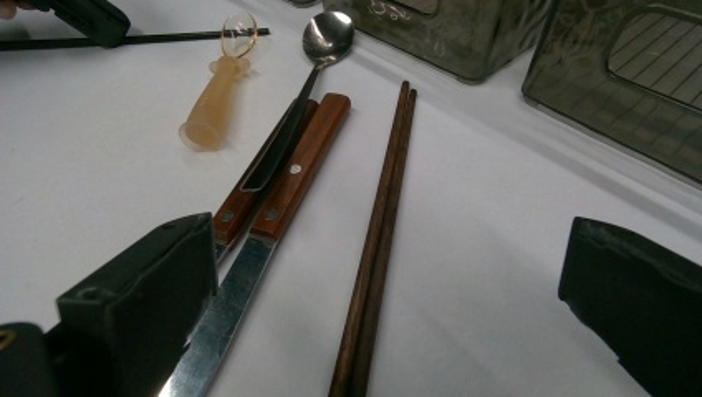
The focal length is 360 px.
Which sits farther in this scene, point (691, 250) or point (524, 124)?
point (524, 124)

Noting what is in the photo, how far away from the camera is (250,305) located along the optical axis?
0.139 metres

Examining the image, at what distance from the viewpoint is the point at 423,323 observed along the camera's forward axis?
0.130m

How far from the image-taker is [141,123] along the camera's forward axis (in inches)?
8.54

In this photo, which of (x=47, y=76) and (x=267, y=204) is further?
(x=47, y=76)

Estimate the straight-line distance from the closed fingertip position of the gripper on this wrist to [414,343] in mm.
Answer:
48

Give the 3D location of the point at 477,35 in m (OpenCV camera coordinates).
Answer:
(0.071, -0.091, 0.199)

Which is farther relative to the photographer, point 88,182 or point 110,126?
point 110,126

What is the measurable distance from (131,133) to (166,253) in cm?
18.4

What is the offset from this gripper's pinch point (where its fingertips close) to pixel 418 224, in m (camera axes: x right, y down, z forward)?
(0.021, 0.005, 0.045)

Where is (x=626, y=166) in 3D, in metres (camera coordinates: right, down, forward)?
(0.132, -0.015, 0.171)

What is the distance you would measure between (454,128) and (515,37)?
76 mm

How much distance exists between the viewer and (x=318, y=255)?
0.151m

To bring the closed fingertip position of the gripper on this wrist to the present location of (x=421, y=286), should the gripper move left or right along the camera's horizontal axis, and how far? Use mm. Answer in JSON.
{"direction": "right", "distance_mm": 18}

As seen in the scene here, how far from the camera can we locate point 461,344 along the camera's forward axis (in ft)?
0.409

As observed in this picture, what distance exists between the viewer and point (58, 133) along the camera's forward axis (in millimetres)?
216

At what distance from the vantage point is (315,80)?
8.87 inches

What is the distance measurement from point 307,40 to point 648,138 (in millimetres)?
203

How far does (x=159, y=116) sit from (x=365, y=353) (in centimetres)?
18.7

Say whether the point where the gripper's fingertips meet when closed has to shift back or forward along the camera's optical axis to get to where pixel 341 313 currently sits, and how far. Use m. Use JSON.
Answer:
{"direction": "forward", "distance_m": 0.022}

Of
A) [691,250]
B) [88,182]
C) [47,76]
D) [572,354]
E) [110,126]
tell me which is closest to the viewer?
[572,354]

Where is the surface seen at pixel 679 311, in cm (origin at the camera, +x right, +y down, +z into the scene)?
(5.7, 2.0, 6.2)

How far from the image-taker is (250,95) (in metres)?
0.227

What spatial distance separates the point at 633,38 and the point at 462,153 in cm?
8.6

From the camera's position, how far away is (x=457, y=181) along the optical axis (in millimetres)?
172

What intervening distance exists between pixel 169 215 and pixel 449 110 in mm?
158

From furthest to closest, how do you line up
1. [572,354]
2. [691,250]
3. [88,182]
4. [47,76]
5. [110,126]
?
[47,76], [110,126], [88,182], [691,250], [572,354]
